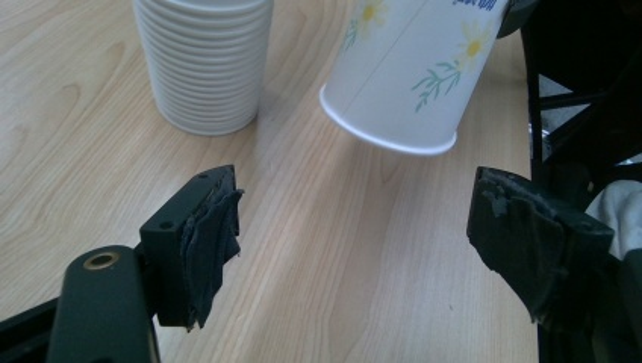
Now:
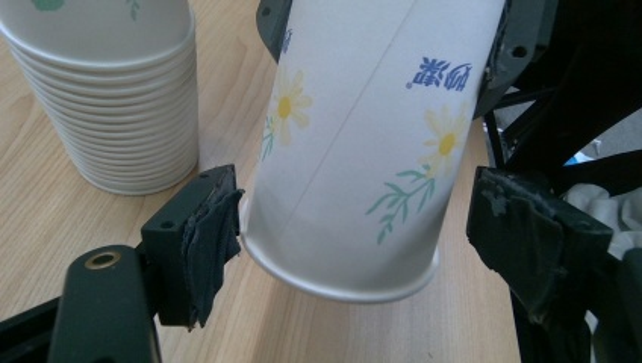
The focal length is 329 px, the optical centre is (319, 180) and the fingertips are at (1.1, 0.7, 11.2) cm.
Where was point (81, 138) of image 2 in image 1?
[168, 73]
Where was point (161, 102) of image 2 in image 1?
[239, 48]
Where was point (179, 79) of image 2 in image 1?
[255, 31]
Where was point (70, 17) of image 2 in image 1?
out of view
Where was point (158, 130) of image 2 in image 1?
[232, 75]
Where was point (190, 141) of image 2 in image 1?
[255, 91]
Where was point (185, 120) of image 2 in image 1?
[254, 70]
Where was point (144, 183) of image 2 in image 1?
[212, 125]
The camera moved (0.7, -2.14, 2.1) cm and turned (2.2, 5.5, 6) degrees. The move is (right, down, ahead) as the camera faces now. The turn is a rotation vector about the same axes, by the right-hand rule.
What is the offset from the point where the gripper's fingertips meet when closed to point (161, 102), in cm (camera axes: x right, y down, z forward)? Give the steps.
Match in image 1: (239, 48)
Lens distortion: small
With the camera's turn undone = (239, 48) rotated by (-2.2, -5.5, -6) degrees = (193, 70)
Disparity in x = 193 - 161 = 32 px
Pixels from centre = 193 - 319 = -126 px
Depth = (focal length · move right - pixels from centre · move ahead) / disparity = (329 · 0.7 - (-126) · 2.1) / 32 = (230.3 - (-264.6)) / 32 = 494.9 / 32 = 15.5 cm
Right of the camera = (x - centre x) · depth / focal length = (161 - 319) · 15.5 / 329 = -7.4 cm
Down from the camera = (y - centre y) · depth / focal length = (102 - 180) · 15.5 / 329 = -3.7 cm
Offset = (right, down, depth) - fingertips = (-7.4, -3.7, 15.5) - (1.1, 0.7, 11.2) = (-8.5, -4.4, 4.3) cm
Would closing now pinch that exact spot? no
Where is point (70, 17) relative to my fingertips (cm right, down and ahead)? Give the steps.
Match in image 1: out of view, so can't triangulate
Depth by eye ≈ 10.7 cm
Right of the camera = (x - centre x) · depth / focal length = (70 - 319) · 10.7 / 329 = -8.1 cm
Down from the camera = (y - centre y) · depth / focal length = (17 - 180) · 10.7 / 329 = -5.3 cm
Offset = (right, down, depth) - fingertips = (-8.1, -5.3, 10.7) - (1.1, 0.7, 11.2) = (-9.2, -6.0, -0.5) cm
Would closing now pinch that exact spot? no
